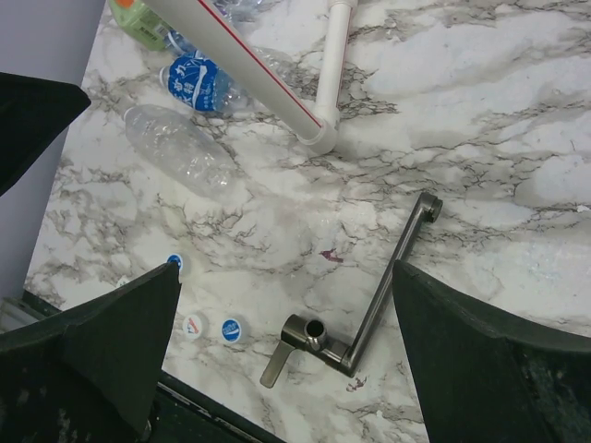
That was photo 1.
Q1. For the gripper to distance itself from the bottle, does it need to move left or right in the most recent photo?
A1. Right.

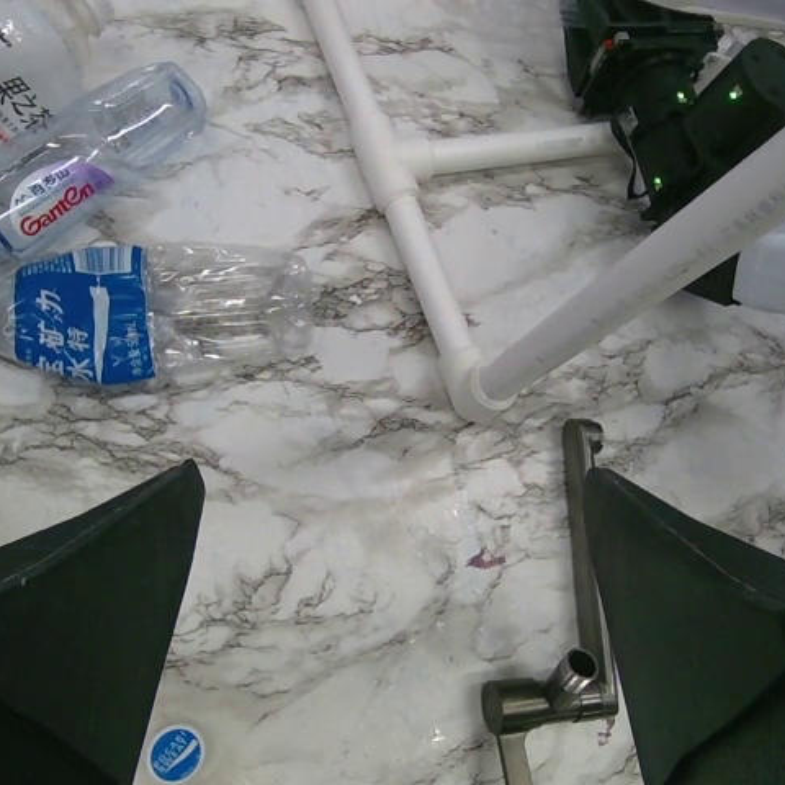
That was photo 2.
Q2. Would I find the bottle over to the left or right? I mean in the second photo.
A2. Left.

